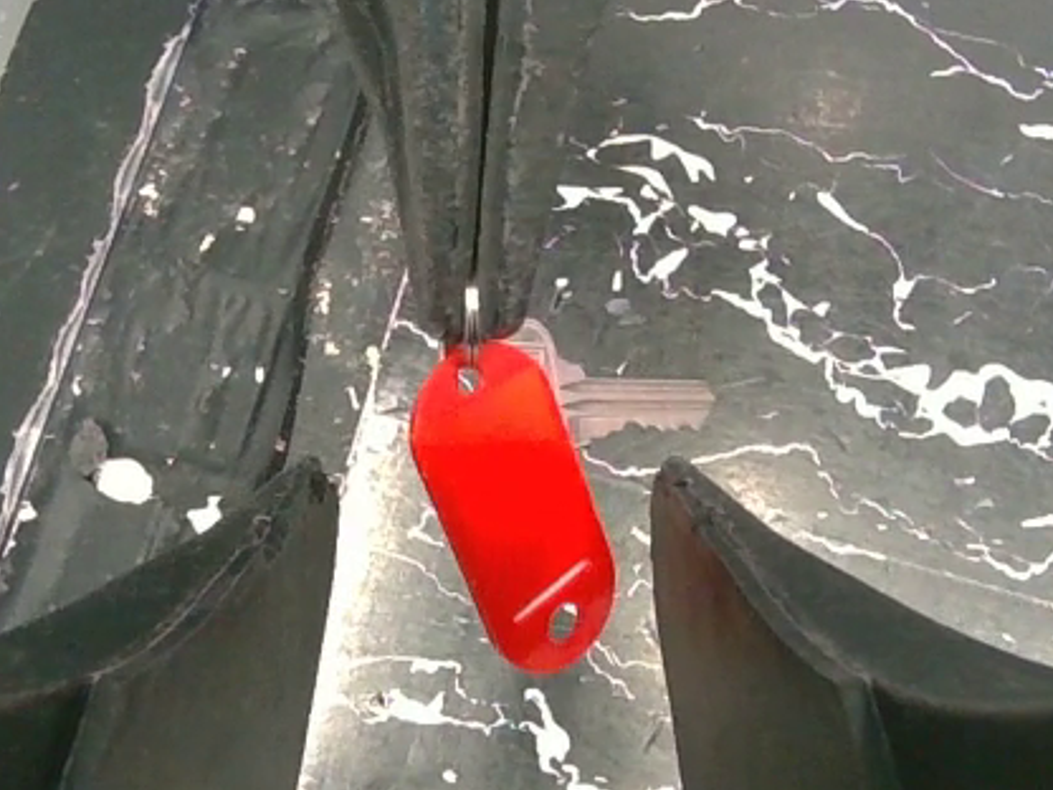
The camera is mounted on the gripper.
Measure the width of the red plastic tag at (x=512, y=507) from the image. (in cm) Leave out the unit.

2.1

